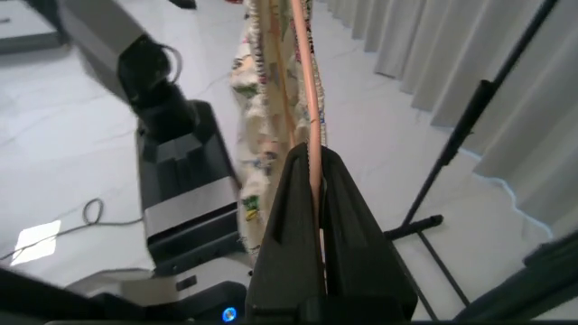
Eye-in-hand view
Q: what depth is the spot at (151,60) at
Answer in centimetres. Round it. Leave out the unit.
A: 40
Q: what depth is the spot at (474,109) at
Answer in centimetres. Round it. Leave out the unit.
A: 73
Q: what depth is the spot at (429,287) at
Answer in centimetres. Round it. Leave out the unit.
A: 109
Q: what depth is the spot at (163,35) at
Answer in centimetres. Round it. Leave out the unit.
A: 241
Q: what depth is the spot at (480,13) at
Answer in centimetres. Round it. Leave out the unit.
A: 120
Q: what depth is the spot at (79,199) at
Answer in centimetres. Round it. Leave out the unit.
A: 134
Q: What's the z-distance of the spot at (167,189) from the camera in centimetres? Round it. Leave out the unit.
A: 46
